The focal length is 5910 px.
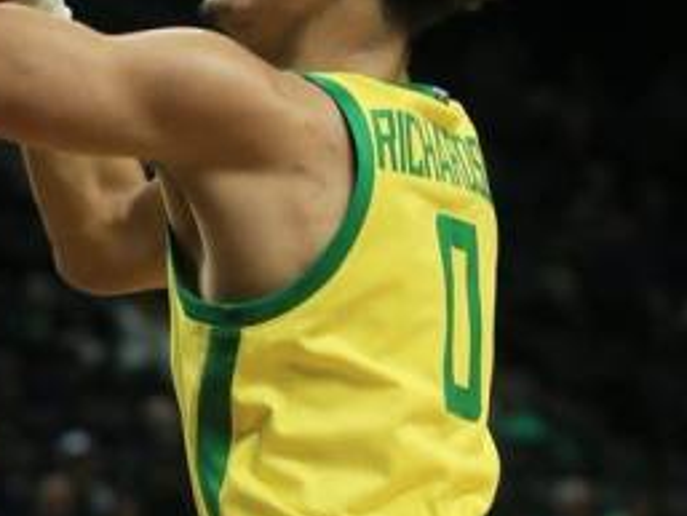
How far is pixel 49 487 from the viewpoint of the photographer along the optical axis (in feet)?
79.5

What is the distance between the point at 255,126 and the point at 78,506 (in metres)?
18.6

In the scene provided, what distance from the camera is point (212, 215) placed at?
20.8 ft

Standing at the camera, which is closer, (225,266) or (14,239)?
(225,266)

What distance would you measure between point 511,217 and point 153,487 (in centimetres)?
1099

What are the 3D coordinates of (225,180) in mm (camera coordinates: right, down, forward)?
(-126, -83, 6318)

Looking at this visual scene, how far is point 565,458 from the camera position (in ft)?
102

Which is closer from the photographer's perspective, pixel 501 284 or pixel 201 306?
pixel 201 306

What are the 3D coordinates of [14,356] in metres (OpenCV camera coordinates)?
(-1.57, 0.47, 28.16)

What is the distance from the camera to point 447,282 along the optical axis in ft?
21.5

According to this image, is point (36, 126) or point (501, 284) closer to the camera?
point (36, 126)

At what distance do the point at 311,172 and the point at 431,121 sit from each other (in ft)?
1.23

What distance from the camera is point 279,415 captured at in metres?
6.34

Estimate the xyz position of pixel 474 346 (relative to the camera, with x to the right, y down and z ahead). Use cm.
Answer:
(15, 10, 663)

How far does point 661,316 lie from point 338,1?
98.1ft

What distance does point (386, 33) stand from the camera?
6798 mm

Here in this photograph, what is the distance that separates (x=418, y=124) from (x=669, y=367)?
95.9ft

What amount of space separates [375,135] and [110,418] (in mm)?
20854

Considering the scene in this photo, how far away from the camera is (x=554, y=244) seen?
120 feet

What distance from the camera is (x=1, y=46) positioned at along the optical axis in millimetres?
6143

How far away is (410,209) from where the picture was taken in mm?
6486
